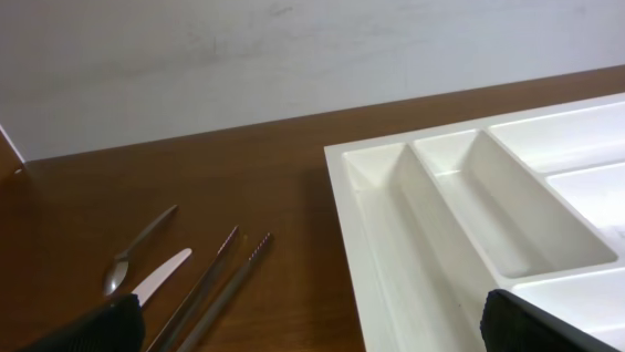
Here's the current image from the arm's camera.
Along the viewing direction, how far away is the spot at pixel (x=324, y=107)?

61.6 cm

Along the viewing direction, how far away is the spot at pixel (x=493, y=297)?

9.0 cm

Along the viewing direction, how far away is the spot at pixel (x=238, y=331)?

28.6 cm

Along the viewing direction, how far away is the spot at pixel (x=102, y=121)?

62.0 cm

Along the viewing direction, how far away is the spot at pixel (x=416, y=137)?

39.2 cm

